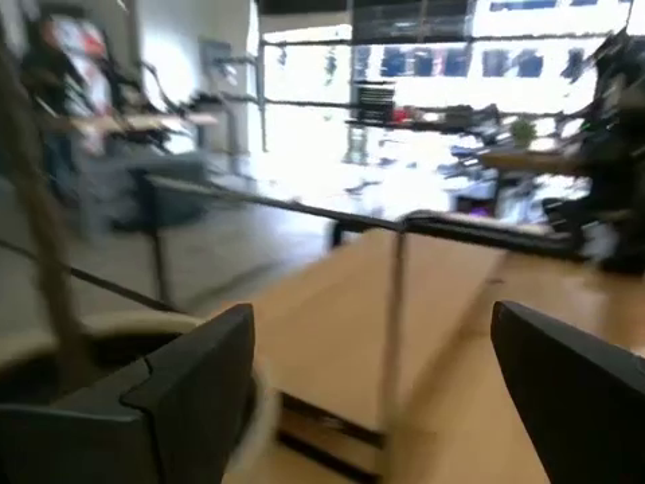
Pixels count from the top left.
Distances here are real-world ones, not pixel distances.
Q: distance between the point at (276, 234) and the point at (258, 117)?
I get 1.21 metres.
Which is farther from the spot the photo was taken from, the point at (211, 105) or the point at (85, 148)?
Probably the point at (211, 105).
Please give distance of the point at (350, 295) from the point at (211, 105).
approx 3.79 metres
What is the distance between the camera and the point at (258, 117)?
The point at (258, 117) sits about 3.95 metres away.
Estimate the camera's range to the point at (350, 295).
It's roughly 0.44 metres from the lens.
